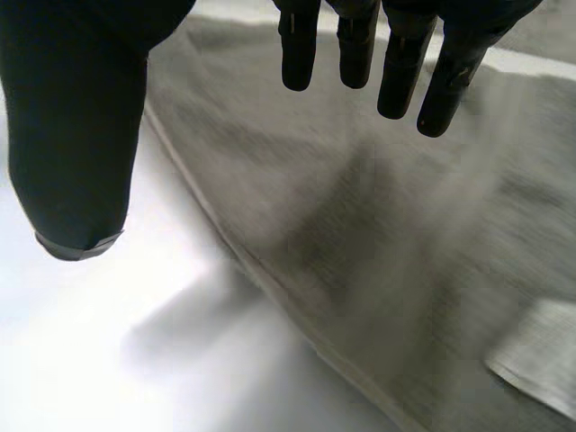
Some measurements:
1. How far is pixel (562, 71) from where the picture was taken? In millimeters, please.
~519 mm
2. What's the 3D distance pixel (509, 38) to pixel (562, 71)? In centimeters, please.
~12.1 cm
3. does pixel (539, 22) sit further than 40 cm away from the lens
yes
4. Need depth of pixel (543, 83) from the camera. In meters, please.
~0.444 m
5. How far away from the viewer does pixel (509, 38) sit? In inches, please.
~23.5 in
